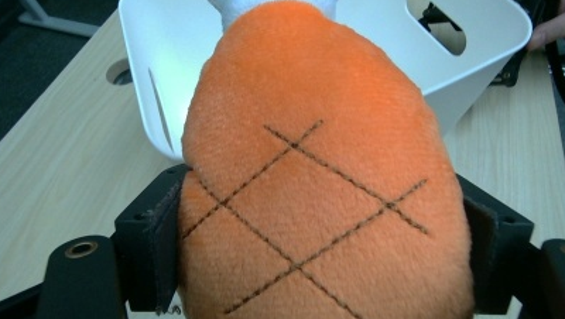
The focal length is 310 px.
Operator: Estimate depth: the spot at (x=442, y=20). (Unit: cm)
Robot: 36.3
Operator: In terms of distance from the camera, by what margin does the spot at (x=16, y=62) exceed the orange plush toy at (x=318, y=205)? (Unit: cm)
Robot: 126.1
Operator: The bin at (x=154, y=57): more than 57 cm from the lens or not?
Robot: nope
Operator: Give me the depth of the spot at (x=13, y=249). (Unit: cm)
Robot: 28.2
